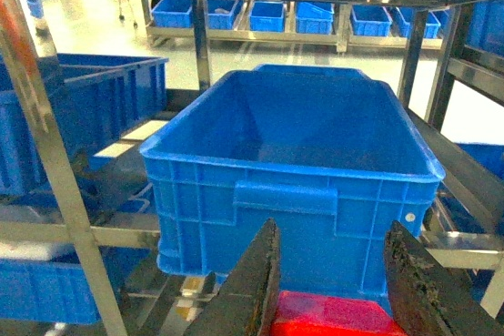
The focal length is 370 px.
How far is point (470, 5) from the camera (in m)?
1.003
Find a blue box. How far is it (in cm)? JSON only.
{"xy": [322, 155], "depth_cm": 77.9}
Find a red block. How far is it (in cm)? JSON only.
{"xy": [316, 328], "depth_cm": 7.6}
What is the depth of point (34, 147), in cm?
58.9
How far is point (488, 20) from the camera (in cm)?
97.7
